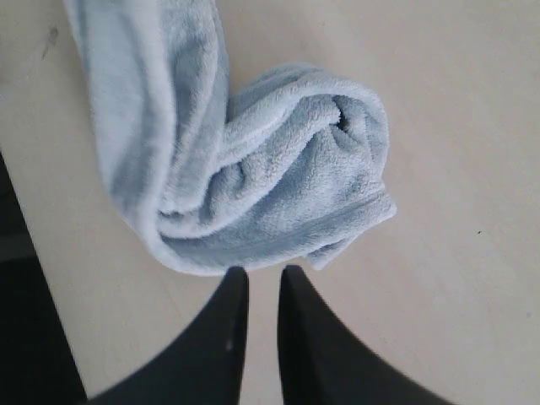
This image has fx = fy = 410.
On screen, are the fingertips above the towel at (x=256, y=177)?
No.
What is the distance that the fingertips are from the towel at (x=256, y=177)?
Approx. 18.3 centimetres.
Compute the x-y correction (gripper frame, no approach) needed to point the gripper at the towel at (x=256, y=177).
Left: 0.7 centimetres, down: 2.8 centimetres.
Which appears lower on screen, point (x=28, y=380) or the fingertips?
Point (x=28, y=380).
